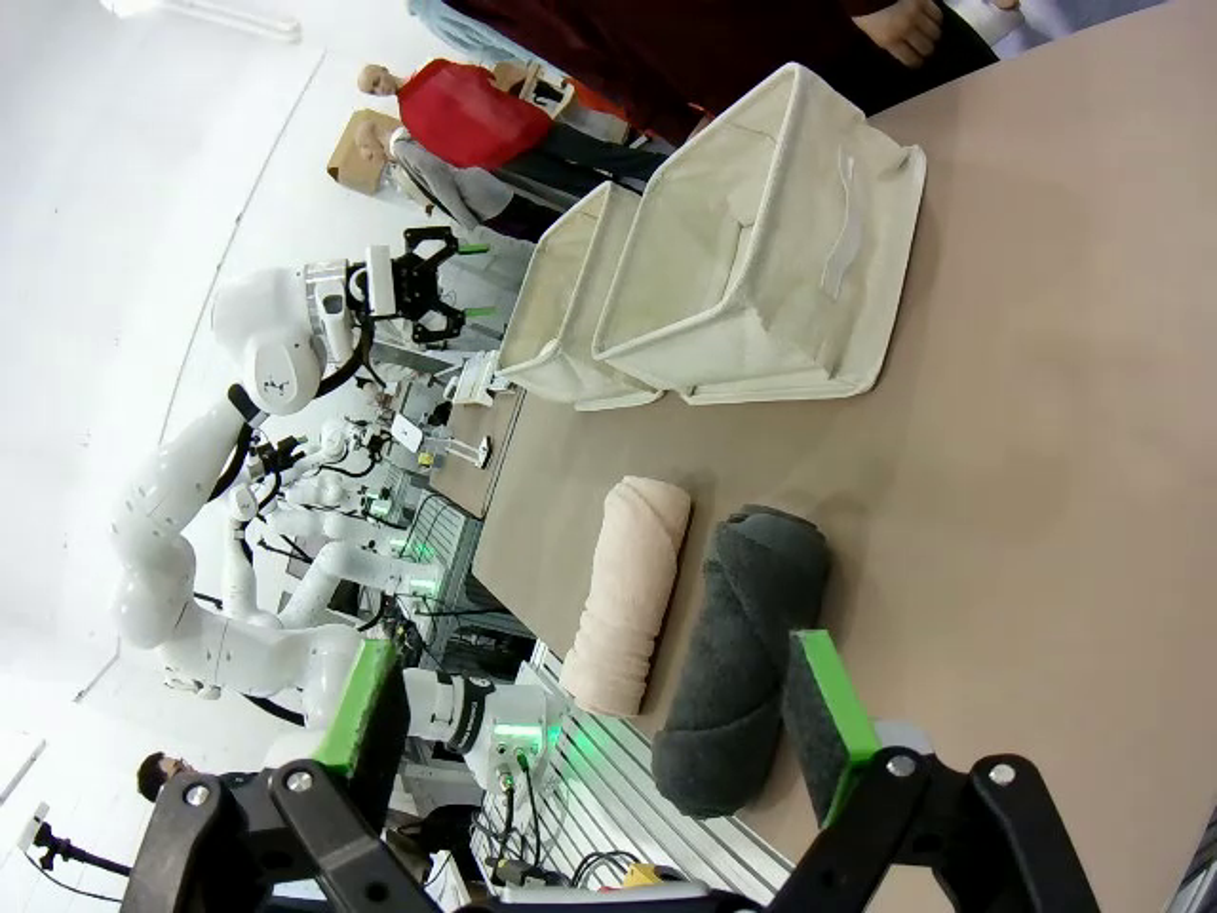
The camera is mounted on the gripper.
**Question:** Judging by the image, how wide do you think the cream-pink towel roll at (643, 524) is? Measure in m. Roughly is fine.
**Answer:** about 0.07m

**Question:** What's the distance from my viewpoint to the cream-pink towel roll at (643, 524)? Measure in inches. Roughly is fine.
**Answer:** about 24in

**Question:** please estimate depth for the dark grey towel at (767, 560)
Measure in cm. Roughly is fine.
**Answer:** about 42cm

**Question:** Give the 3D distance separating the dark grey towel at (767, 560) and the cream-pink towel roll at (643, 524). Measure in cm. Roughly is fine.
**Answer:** about 19cm

